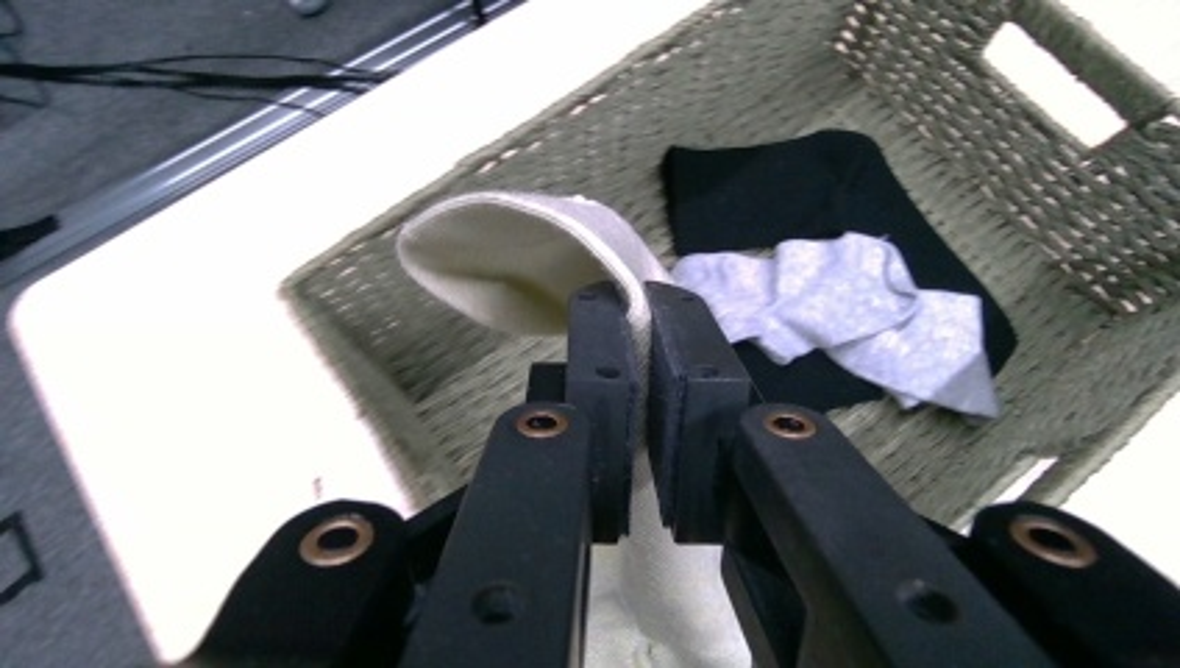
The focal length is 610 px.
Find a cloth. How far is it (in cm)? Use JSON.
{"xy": [830, 299], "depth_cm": 34.5}
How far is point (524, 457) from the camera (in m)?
0.070
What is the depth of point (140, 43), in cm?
126.9
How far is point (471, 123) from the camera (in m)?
0.422
